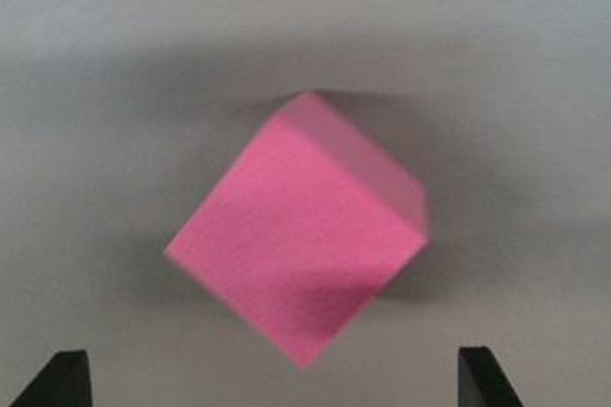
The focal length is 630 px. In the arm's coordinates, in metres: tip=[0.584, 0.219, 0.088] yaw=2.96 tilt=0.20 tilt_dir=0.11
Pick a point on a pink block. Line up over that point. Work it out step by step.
Pink block: at (316, 217)
Where the gripper would land: (302, 301)
Gap right in the picture ≈ 0.005 m
Gap up in the picture ≈ 0.028 m
Picture right, in the arm's axes = (cos(yaw), sin(yaw)) = (cos(2.96), sin(2.96)) = (-0.984, 0.181)
Picture up, in the arm's axes = (-sin(yaw), cos(yaw)) = (-0.181, -0.984)
Move = gap right * picture right + gap up * picture up = 0.005 * (-0.984, 0.181) + 0.028 * (-0.181, -0.984) = (-0.010, -0.027) m
Target = tip + move = (0.584, 0.219) + (-0.010, -0.027) = (0.574, 0.192) m
Length of the move = sqrt((-0.010)^2 + (-0.027)^2) = 0.029 m
Lined up before the move (within 0.02 m)? 0.029 >= 0.02, so no
